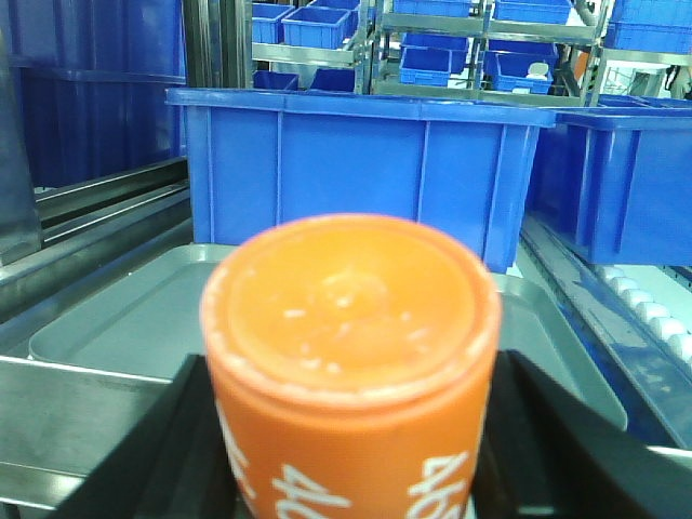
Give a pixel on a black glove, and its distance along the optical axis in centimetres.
No black glove in this image.
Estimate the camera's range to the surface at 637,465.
~6.9 cm.
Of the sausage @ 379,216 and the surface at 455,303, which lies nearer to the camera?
Not in view.
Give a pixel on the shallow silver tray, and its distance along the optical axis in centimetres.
130,315, 41.6 cm
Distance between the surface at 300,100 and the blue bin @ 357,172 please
~8.6 cm.
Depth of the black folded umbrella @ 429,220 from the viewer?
Black folded umbrella not visible.
